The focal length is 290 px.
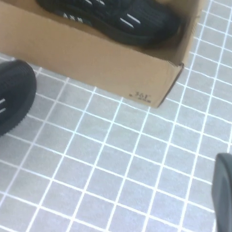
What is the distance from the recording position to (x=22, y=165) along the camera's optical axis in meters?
0.466

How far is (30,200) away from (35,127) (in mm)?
121

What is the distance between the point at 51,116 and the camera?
1.688 ft

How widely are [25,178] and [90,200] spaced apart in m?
0.107

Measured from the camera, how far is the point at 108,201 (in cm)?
46.7

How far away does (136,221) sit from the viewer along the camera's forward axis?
0.459m

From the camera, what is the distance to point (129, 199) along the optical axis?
0.474 m

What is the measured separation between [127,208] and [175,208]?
0.081 meters

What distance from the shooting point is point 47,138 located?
49.3 centimetres

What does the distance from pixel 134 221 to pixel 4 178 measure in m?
0.213

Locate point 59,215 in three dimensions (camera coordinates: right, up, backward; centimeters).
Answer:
(-8.4, -14.8, -43.6)

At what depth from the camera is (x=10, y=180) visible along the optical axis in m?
0.452

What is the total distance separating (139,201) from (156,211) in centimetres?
3.1

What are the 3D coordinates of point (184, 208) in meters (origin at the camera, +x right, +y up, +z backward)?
(0.114, -0.153, -0.482)

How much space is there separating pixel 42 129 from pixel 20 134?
0.034 metres

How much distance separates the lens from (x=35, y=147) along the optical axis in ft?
1.586

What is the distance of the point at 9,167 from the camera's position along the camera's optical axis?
0.461 m

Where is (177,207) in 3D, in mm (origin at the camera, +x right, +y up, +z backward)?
(102, -152, -481)
